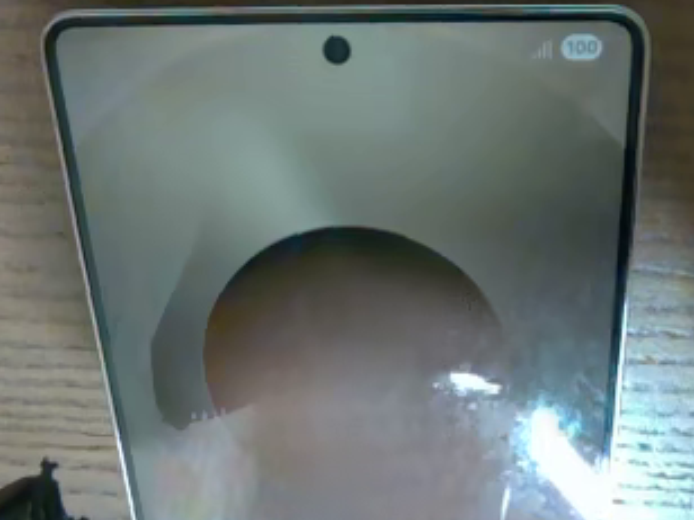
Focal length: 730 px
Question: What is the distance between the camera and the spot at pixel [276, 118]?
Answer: around 9.6 cm

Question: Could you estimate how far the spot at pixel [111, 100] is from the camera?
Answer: around 9.9 cm

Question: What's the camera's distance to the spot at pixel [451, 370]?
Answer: around 10.6 cm

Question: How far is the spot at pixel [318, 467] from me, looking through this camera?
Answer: around 11.5 cm

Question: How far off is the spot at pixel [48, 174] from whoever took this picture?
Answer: around 11.5 cm

